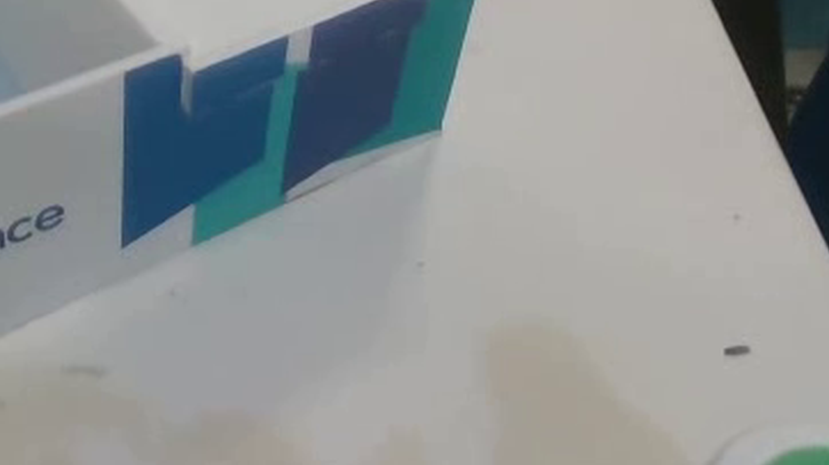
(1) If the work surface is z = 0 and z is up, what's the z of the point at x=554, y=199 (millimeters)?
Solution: 0
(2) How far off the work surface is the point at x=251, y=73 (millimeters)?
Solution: 66
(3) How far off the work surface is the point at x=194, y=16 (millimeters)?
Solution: 76
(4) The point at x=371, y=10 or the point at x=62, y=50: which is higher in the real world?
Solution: point at x=371, y=10
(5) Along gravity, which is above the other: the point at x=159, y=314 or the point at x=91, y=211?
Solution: point at x=91, y=211
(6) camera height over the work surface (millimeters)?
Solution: 309
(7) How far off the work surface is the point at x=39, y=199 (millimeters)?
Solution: 48
